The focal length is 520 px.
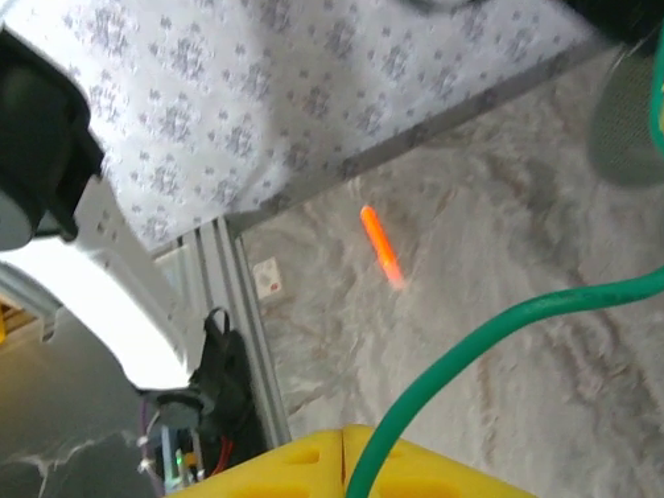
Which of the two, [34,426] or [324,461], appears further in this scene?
[34,426]

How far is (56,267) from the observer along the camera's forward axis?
308 millimetres

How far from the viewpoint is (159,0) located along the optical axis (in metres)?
0.555

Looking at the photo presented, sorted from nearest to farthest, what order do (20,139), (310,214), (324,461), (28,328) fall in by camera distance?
(324,461), (20,139), (310,214), (28,328)

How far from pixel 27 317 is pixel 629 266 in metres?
0.814

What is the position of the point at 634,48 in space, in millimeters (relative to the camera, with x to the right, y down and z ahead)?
(111, -74, 188)

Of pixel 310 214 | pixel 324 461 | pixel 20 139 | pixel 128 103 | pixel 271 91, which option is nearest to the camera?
pixel 324 461

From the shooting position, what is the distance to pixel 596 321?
18.97 inches

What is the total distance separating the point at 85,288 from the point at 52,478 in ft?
1.288

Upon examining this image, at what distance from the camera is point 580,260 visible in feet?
1.724

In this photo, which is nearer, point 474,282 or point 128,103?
point 474,282

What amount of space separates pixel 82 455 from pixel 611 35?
2.135 feet

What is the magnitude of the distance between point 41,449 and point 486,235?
0.592 meters

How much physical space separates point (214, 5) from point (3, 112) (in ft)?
1.272

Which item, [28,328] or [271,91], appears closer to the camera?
[271,91]

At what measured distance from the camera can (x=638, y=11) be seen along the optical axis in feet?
0.616

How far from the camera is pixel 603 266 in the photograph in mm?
512

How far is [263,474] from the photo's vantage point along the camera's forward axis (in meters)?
0.072

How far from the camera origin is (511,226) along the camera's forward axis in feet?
1.904

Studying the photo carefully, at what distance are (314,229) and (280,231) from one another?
0.171ft

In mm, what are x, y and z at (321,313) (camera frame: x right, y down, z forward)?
(-12, 75, 601)

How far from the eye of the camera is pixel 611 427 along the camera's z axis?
0.423 metres

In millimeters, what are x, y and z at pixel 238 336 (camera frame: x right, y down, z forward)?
(-114, 106, 625)
